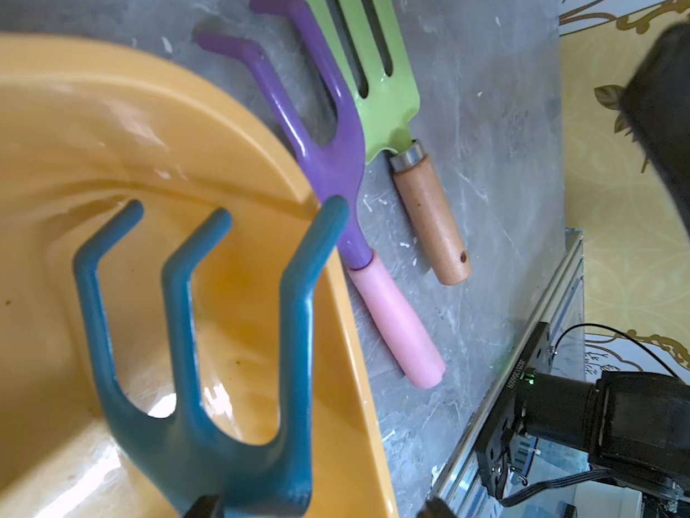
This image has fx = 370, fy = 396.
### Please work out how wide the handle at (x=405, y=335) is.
0.022 metres

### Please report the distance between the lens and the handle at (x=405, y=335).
0.214 metres

